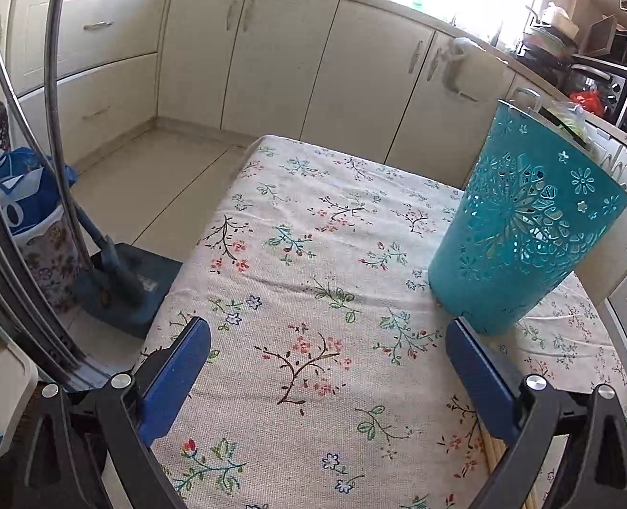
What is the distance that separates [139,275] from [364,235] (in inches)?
24.09

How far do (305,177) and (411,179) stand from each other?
0.539ft

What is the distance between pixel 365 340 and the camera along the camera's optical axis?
181mm

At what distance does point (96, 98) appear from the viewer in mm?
733

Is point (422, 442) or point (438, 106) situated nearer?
point (422, 442)

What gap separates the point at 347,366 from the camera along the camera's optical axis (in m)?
0.163

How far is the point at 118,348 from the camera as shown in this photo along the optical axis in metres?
0.506

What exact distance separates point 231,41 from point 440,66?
2.718 ft

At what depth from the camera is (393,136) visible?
3.546 feet

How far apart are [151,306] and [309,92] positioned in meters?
0.944

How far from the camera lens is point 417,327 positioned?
0.652 ft

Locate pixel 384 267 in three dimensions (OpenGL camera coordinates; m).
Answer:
(0.059, -0.011, -0.237)

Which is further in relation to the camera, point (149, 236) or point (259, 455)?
point (149, 236)

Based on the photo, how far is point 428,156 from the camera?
1100 mm

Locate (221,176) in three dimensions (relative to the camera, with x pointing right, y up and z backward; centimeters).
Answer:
(-35.5, 29.4, -105.3)

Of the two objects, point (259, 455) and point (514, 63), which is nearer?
point (259, 455)

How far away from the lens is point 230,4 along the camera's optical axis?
79.8 cm
